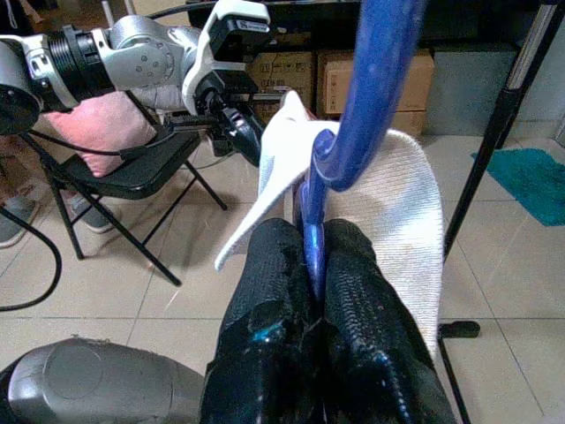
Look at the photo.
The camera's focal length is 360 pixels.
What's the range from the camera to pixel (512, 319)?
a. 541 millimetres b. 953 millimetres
b. 953 millimetres
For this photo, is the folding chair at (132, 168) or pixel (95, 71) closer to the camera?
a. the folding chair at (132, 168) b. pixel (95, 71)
b. pixel (95, 71)
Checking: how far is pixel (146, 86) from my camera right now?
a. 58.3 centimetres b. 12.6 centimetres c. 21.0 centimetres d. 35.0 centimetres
d. 35.0 centimetres
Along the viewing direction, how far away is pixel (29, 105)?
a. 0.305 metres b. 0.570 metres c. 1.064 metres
a. 0.305 metres
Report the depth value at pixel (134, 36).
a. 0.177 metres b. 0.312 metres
b. 0.312 metres
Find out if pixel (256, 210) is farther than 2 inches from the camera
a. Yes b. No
a. Yes
